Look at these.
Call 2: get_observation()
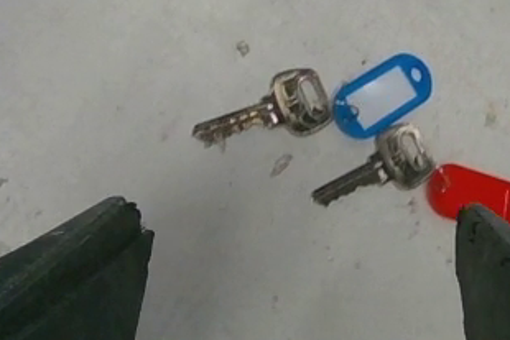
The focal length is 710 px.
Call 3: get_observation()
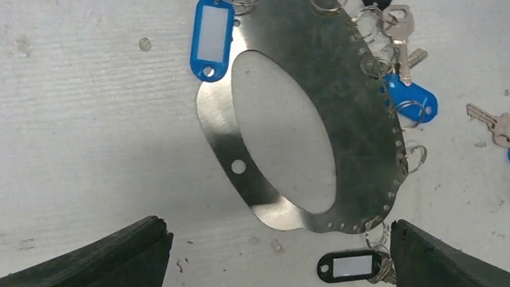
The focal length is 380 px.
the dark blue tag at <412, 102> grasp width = 2.4 cm
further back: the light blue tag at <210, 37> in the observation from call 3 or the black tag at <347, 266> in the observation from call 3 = the black tag
